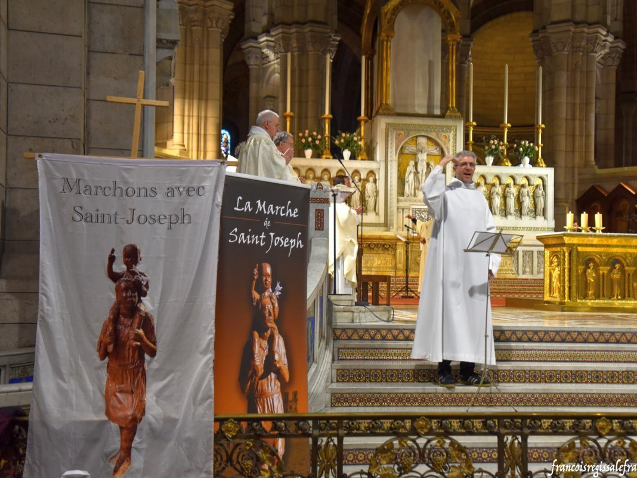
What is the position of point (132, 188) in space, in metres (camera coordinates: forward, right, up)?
(4.39, -1.01, 0.27)

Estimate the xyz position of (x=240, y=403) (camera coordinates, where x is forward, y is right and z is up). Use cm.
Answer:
(478, -46, -97)

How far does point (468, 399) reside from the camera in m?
6.65

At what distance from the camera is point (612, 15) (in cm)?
2212

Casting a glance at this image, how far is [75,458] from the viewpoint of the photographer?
4174 millimetres

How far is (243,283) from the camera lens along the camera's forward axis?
484cm

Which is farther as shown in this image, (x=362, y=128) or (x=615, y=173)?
(x=615, y=173)

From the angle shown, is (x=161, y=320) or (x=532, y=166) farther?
(x=532, y=166)

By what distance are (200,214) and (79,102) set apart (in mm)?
1553

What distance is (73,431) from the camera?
4209 mm

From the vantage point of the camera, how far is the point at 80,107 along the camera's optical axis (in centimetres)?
539

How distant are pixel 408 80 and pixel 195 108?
590 centimetres

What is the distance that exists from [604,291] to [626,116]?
17265 mm

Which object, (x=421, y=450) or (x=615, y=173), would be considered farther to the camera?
(x=615, y=173)

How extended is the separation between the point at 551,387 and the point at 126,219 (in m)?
4.26

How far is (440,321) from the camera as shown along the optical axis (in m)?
6.68

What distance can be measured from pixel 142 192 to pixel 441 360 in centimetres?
326

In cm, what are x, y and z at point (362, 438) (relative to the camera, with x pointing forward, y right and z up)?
(612, 34, -151)

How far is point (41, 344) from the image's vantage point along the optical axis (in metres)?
4.26

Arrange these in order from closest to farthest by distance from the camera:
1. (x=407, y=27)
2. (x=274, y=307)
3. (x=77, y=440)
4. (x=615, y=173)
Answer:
(x=77, y=440), (x=274, y=307), (x=407, y=27), (x=615, y=173)

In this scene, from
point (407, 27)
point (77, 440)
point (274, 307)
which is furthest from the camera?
point (407, 27)

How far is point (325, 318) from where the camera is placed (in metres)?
7.14

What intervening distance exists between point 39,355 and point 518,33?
28.7 meters
